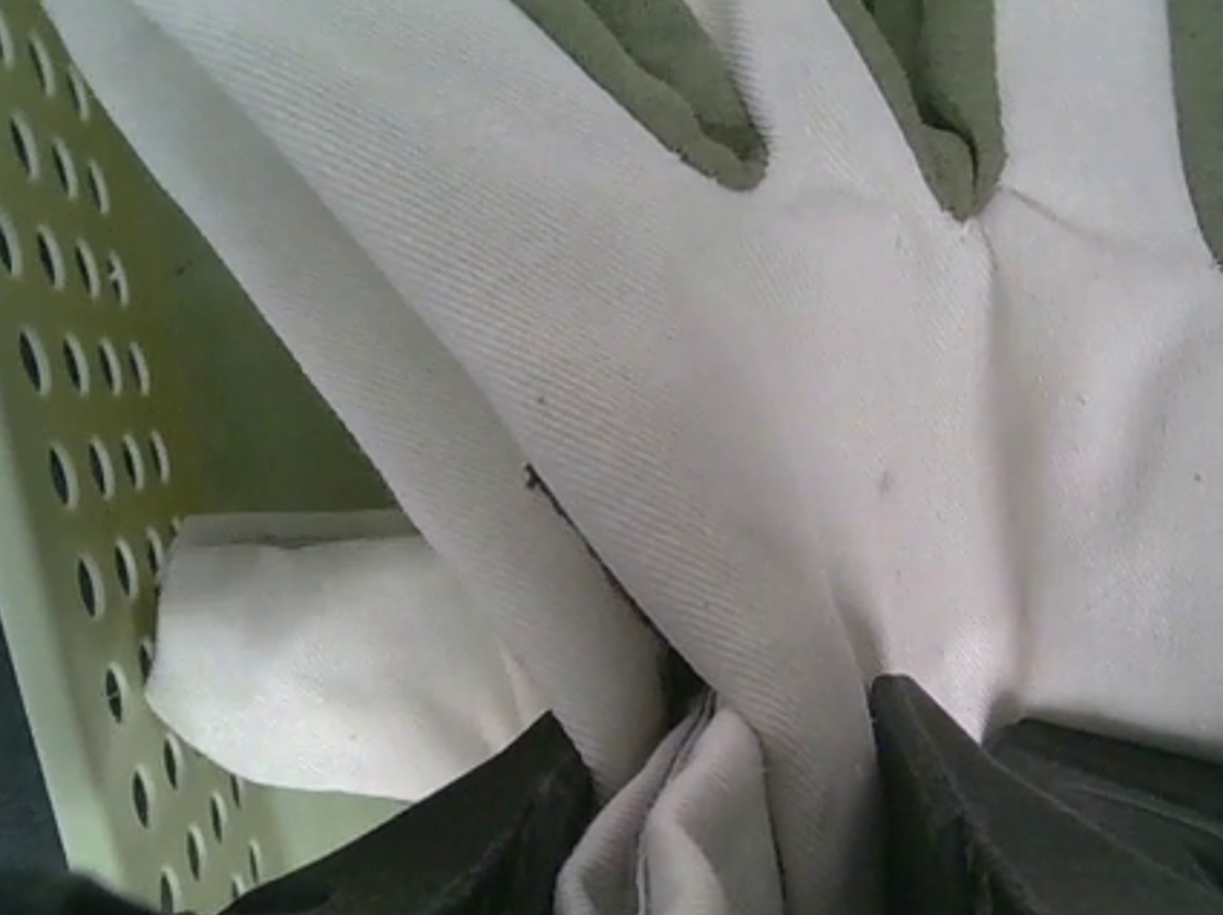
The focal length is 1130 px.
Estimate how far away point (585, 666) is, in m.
0.113
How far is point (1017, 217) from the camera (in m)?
0.128
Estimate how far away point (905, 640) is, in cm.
14.2
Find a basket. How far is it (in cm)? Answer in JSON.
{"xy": [122, 395], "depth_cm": 16.6}
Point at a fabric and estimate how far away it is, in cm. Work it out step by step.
Position in the image: (326, 654)
Endpoints: (335, 789), (364, 515)
Size in the image = sqrt((364 - 335)^2 + (789 - 515)^2) = 276 px
True size ≈ 4.3 cm
Distance = focal length * true size / size in the image = 1130 * 4.3 / 276 = 17.6 cm
